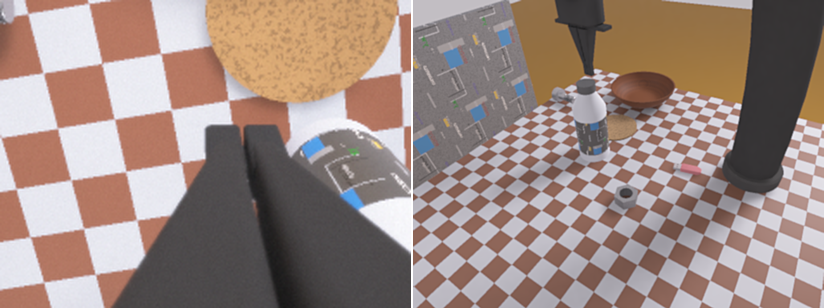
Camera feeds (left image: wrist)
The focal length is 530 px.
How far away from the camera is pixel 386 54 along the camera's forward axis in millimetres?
249

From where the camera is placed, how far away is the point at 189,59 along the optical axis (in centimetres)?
24.6

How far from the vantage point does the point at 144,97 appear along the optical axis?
9.94 inches

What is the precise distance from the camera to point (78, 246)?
282mm

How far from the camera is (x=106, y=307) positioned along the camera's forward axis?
0.298 meters

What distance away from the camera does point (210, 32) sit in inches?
9.35

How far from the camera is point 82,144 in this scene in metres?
0.260

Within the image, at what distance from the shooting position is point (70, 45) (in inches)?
9.50
